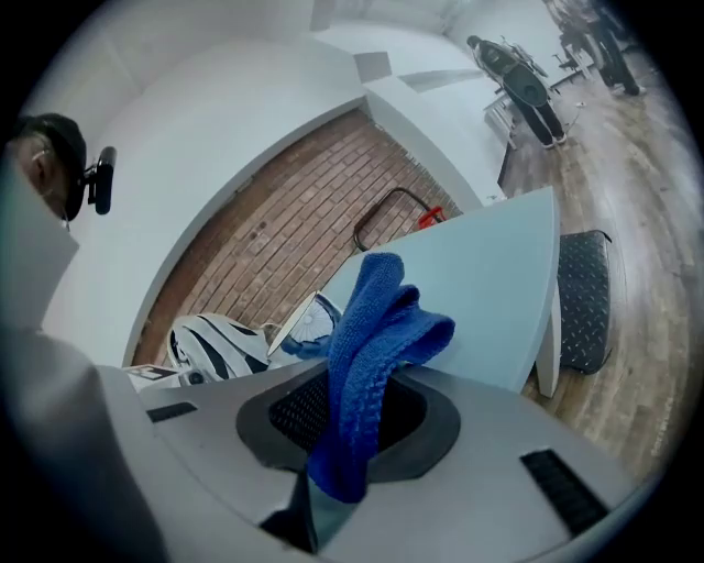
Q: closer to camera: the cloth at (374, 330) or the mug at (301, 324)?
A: The cloth.
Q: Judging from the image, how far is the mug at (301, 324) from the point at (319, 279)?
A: Approx. 74.0 cm.
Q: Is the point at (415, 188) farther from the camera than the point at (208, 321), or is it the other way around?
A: The point at (415, 188).
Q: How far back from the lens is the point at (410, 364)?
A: Approx. 8.9 cm.
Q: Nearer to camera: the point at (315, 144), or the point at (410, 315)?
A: The point at (410, 315).
